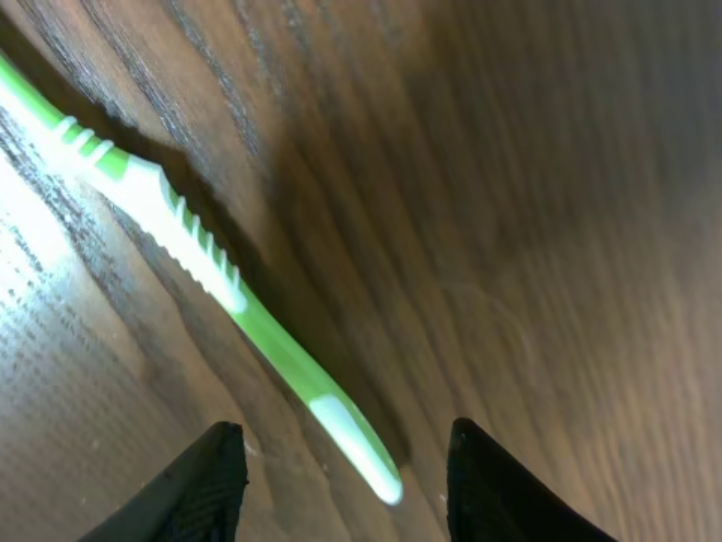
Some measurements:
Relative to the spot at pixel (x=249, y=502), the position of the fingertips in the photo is higher.
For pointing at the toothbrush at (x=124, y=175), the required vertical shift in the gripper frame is up.
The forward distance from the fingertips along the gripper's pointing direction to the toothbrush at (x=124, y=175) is 0.03 m.
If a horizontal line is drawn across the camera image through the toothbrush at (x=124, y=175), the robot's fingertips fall below it.
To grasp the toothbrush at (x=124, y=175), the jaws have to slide left.
